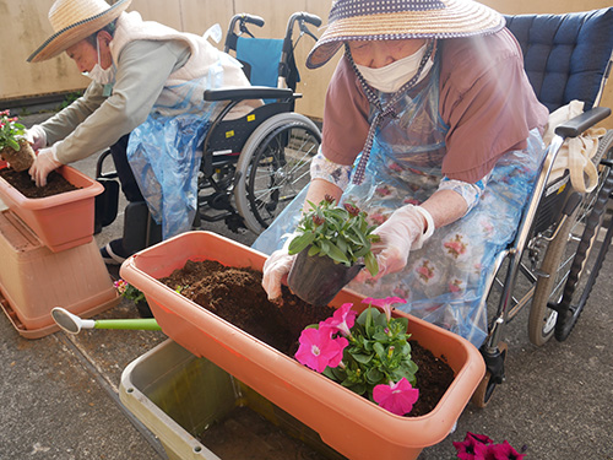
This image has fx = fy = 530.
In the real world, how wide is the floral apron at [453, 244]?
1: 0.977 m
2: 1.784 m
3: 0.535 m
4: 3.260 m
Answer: 3
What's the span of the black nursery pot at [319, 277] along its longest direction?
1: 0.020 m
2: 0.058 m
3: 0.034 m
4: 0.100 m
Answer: 4
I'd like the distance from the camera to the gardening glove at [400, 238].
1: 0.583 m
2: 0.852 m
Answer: 2
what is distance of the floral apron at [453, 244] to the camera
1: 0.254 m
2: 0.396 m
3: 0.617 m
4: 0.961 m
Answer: 4
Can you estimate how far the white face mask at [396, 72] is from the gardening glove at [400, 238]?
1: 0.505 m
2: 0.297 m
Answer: 2
